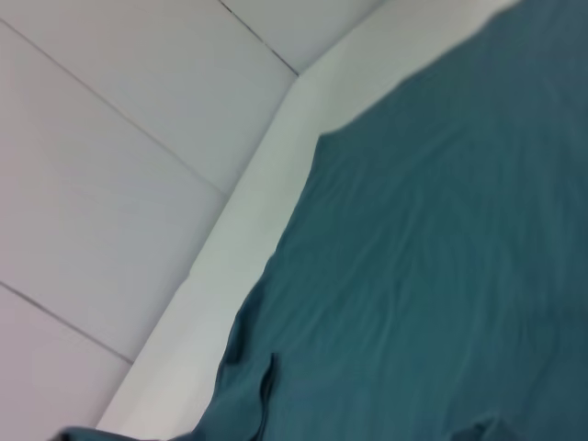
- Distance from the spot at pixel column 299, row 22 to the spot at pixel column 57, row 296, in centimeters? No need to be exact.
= 77
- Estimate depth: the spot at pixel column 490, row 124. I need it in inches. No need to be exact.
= 21
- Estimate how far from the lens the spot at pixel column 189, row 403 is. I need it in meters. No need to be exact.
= 0.69
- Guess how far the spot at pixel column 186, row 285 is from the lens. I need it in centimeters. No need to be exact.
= 104
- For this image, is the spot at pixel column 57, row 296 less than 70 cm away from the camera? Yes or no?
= No.
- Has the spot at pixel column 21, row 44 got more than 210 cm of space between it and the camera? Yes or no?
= No.
